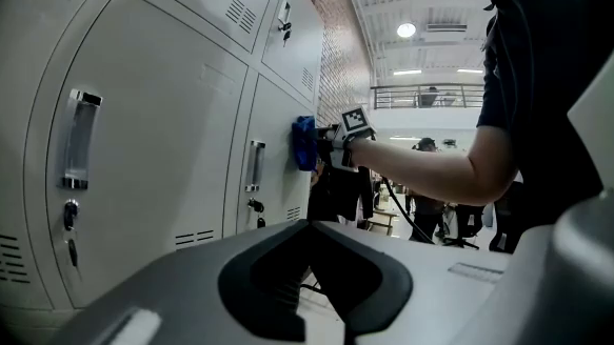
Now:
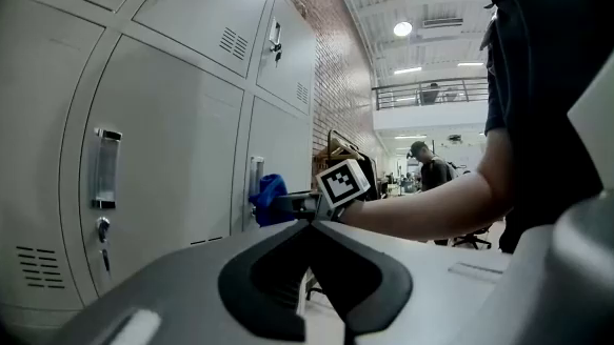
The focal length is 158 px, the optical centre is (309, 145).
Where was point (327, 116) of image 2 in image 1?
[325, 110]
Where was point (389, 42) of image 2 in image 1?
[391, 43]
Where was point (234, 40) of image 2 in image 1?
[242, 11]
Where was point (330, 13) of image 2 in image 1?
[335, 7]
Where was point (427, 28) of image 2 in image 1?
[430, 32]
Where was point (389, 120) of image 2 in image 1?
[385, 120]
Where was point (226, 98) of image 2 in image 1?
[229, 71]
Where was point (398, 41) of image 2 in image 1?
[400, 42]
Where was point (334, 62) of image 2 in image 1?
[336, 57]
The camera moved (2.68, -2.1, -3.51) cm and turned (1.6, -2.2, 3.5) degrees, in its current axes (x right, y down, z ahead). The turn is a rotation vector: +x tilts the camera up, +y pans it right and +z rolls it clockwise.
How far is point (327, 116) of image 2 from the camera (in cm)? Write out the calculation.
Match in image 1: (325, 110)
Lens distortion: small
With the camera's turn undone = (325, 110) rotated by (-1.6, 2.2, -3.5) degrees = (329, 113)
Parallax in y = 113 − 116 = -3 px, too small to triangulate
Estimated depth ≈ 205.7 cm
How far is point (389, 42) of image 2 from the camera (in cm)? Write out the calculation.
Match in image 1: (391, 43)
Lens distortion: too large to triangulate
Estimated depth ≈ 403.0 cm
